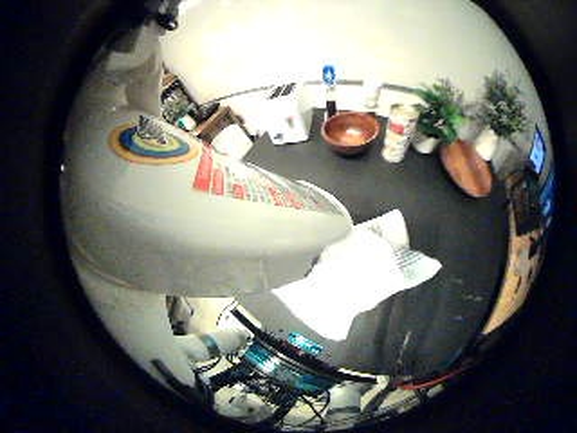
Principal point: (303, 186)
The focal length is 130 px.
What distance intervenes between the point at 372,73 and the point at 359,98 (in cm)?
14.3

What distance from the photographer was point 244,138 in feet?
3.261

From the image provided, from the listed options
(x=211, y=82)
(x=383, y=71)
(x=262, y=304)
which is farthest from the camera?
(x=211, y=82)

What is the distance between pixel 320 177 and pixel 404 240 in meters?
0.303

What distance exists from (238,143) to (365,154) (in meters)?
0.915

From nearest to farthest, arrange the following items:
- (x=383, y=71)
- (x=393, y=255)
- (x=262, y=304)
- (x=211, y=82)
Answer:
1. (x=393, y=255)
2. (x=262, y=304)
3. (x=383, y=71)
4. (x=211, y=82)

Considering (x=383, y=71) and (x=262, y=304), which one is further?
(x=383, y=71)

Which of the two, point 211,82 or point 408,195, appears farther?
point 211,82

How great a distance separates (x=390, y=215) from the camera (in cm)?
29.1

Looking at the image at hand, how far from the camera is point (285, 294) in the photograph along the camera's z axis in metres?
0.256

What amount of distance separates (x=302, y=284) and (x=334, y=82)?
0.581 metres

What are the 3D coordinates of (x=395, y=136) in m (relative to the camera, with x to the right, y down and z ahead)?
(0.249, -0.131, 0.322)

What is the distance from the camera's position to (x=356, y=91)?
1.762 ft

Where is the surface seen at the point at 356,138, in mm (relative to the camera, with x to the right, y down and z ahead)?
(186, -170, 476)

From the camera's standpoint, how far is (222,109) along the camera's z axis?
1005 millimetres

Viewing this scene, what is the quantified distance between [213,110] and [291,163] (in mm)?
1133

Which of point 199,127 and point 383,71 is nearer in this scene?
point 383,71

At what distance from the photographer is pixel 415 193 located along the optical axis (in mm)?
328

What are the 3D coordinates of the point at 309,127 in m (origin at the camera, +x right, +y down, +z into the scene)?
(0.011, -0.245, 0.563)

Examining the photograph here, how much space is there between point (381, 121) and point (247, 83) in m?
0.902

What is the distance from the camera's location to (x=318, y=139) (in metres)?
0.538

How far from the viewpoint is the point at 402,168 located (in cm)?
38.0

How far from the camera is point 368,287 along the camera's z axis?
0.224 metres
